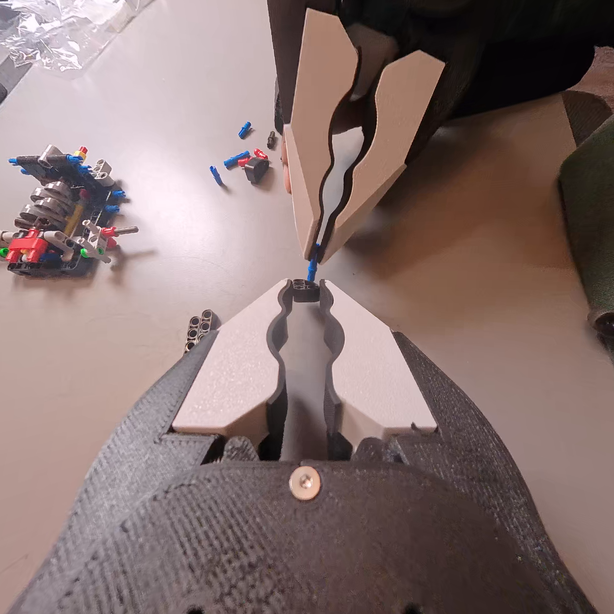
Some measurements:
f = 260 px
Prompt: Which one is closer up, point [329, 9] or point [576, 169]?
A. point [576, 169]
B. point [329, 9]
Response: B

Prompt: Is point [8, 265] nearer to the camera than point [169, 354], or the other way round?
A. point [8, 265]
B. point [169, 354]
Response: B

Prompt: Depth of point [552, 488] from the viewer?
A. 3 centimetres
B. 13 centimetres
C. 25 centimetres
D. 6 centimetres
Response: B

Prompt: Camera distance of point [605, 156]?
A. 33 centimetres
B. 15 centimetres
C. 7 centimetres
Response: B

